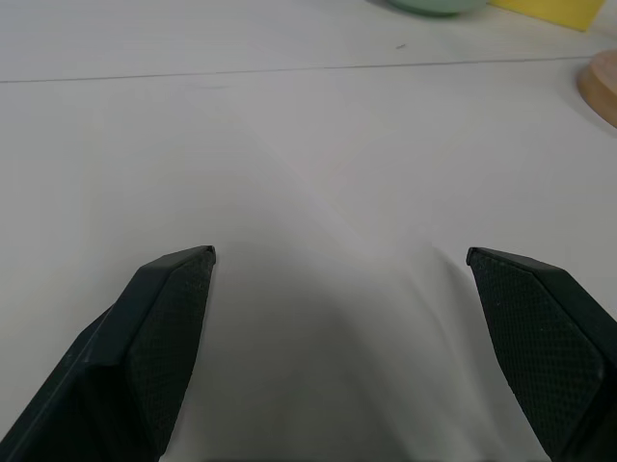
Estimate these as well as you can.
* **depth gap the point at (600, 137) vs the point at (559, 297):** 14.6 cm.
